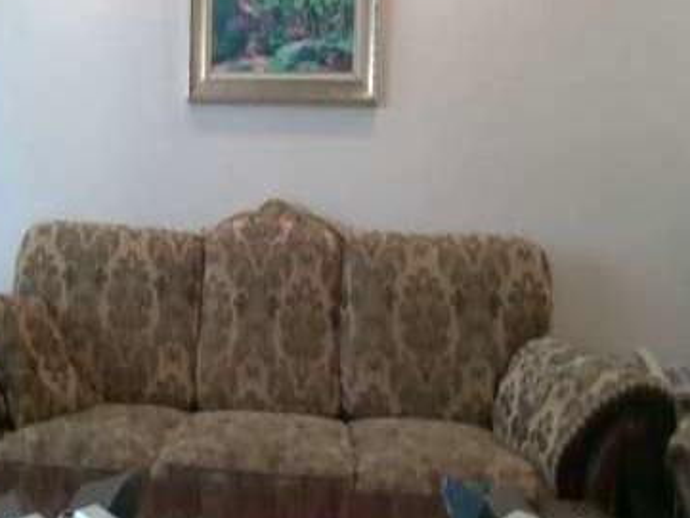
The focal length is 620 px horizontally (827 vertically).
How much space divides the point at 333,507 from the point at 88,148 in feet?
6.272

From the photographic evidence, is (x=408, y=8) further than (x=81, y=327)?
Yes

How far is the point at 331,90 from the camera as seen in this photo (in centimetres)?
265.0

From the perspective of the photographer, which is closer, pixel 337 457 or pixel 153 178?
pixel 337 457

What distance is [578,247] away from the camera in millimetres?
2692

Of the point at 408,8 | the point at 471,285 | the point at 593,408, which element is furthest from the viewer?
the point at 408,8

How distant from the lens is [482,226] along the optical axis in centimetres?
267.8

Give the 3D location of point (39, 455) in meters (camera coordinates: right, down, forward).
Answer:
(-0.868, 0.419, 1.646)

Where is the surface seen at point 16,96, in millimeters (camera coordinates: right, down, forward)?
(-1462, -547, 2593)

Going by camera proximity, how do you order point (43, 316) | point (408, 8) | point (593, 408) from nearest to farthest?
point (593, 408), point (43, 316), point (408, 8)

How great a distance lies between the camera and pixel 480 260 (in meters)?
2.369

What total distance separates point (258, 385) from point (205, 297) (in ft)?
1.084

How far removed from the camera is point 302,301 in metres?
2.338

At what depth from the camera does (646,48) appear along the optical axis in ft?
8.910

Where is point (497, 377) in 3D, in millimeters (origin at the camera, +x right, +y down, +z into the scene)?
(531, 317, 2301)

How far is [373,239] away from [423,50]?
0.689m

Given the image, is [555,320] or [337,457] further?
[555,320]

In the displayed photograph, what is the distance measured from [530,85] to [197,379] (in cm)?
162.0

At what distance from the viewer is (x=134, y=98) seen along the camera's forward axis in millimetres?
2620

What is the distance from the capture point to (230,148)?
2639 millimetres

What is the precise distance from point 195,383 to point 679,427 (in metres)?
1.513

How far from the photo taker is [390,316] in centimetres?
231.6

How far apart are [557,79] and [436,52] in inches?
19.34
